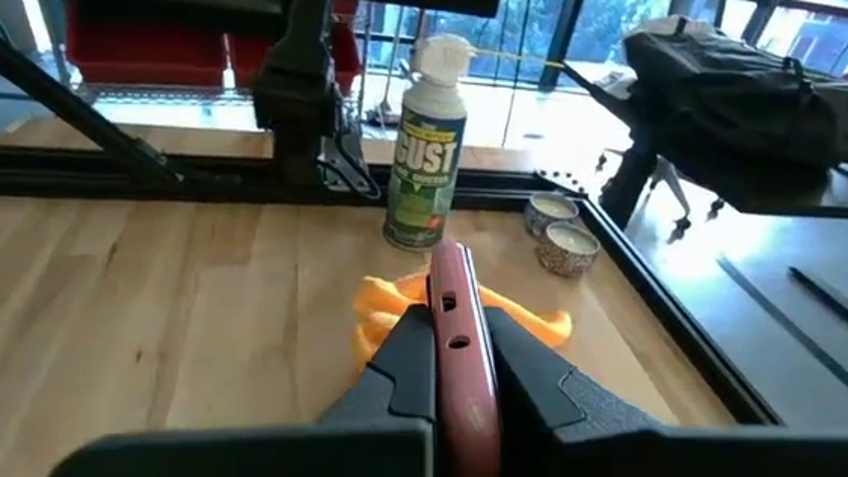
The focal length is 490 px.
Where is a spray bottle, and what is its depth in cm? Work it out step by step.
Pixel: (435, 110)
Endpoints: (410, 249), (447, 35)
Apparent size = √((447 − 410)² + (249 − 35)²) = 217 px
Physical size ≈ 21.5 cm
Depth = focal length × physical size ÷ apparent size = 490 × 21.5 ÷ 217 = 48.5 cm
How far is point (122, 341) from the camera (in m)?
0.377
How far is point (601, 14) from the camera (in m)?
3.457
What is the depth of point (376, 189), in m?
0.583
